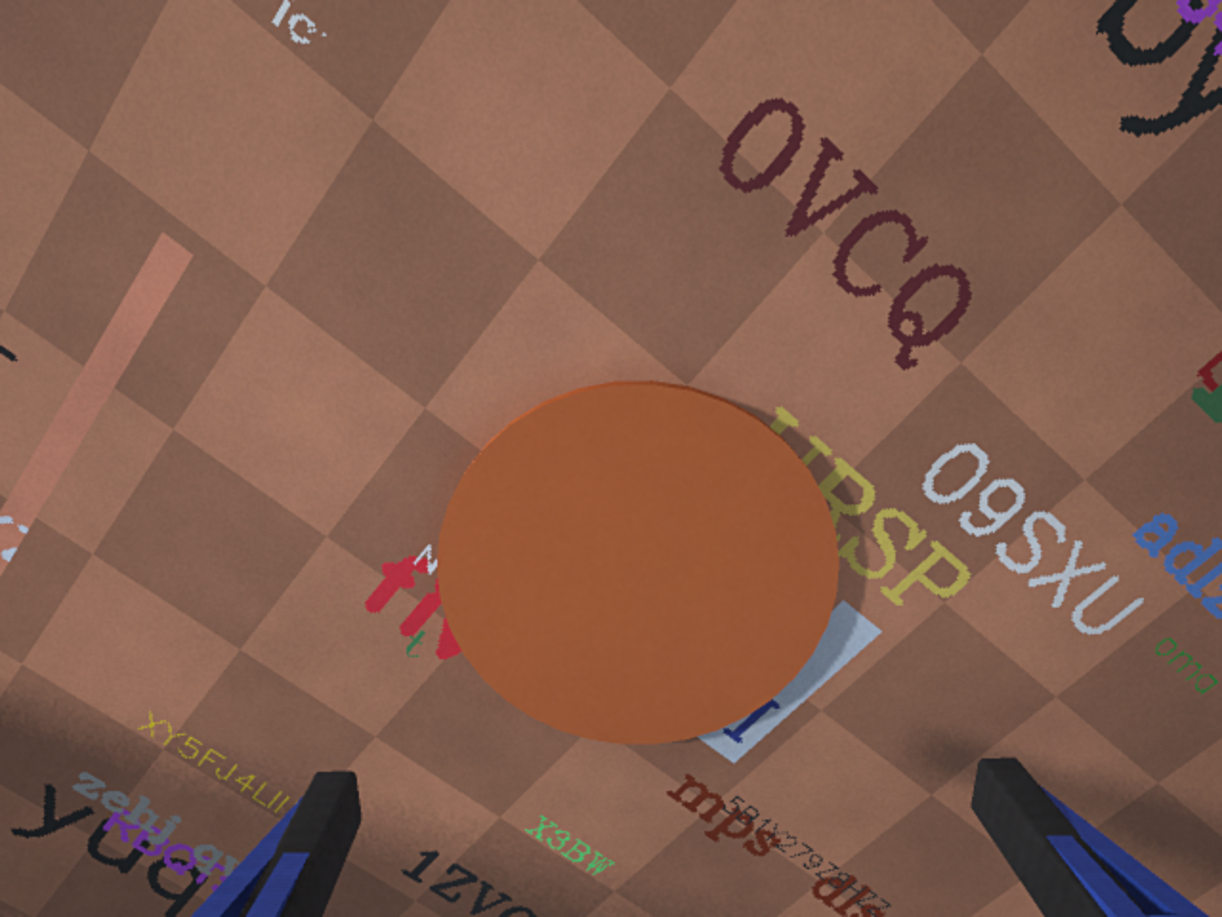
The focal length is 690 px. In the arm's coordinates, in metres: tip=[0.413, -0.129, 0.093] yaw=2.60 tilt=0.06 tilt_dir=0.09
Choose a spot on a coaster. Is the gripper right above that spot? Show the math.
Coaster: pixel (638, 562)
Spot straight below the gripper: (656, 602)
Gap right in the image ≈ -0.003 m
Gap up in the image ≈ 0.010 m
Image right, in the arm's axes = (cos(yaw), sin(yaw)) = (cos(2.60), sin(2.60)) = (-0.857, 0.516)
Image up, in the arm's axes = (-sin(yaw), cos(yaw)) = (-0.516, -0.857)
Move = gap right · image right + gap up · image up = -0.003 · (-0.857, 0.516) + 0.010 · (-0.516, -0.857) = (-0.003, -0.010) m
New position = tip + move = (0.413, -0.129) + (-0.003, -0.010) = (0.410, -0.139) m
Distance to move = √((-0.003)² + (-0.010)²) = 0.010 m
Lined up (within 0.02 m)? 0.010 < 0.02, so yes
